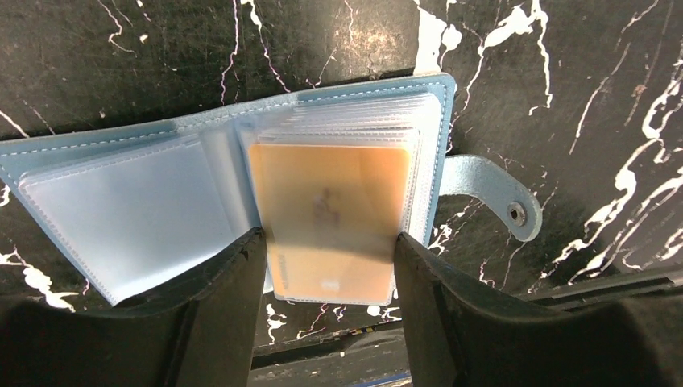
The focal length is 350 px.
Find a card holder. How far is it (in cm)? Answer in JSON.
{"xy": [134, 193], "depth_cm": 12.5}
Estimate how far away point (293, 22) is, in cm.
10.8
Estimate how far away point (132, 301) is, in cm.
7.6
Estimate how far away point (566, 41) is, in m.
0.14
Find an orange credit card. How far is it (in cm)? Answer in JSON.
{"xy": [328, 189], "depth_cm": 12.5}
